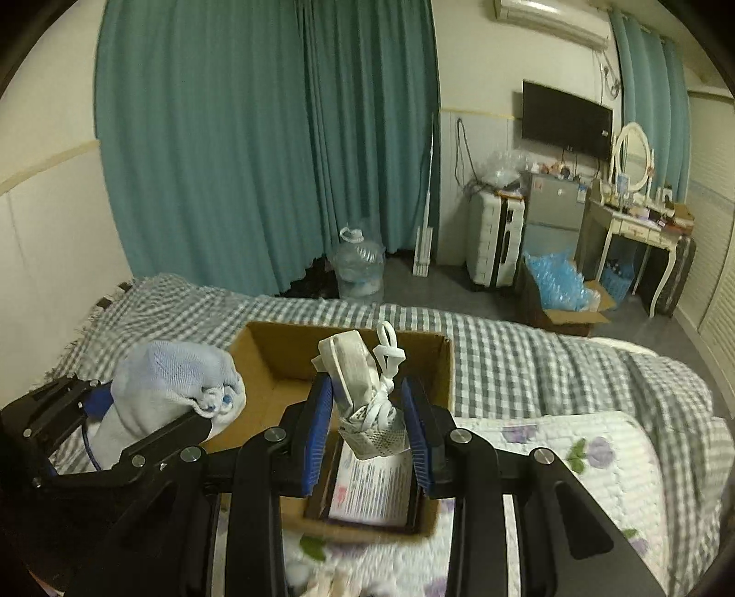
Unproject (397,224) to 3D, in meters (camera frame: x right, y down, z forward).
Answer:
(0.209, -0.564, 1.877)

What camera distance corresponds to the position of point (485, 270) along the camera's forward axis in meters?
1.512

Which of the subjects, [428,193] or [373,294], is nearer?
[373,294]

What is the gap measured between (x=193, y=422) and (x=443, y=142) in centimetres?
183.5

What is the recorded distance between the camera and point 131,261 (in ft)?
2.011

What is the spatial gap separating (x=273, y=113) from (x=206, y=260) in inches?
34.27

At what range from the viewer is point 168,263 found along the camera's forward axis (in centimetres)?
79.7

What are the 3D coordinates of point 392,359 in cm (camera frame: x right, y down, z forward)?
(1.1, 2.3, 12.0)

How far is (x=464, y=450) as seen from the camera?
0.238 feet

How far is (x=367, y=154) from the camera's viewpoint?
1629mm

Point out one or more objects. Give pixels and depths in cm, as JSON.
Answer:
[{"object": "bed", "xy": [574, 368], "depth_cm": 31.1}, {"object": "printed packet", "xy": [372, 492], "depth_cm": 19.6}, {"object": "cardboard box", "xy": [427, 363], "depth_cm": 25.6}]

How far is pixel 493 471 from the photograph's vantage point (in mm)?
61

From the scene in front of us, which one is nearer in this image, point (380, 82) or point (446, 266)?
point (380, 82)

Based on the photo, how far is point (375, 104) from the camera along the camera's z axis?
1463 mm

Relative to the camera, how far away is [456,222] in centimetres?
173.4

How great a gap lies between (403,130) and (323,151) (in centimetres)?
53.4

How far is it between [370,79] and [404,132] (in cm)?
43.7

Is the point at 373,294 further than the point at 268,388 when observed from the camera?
Yes
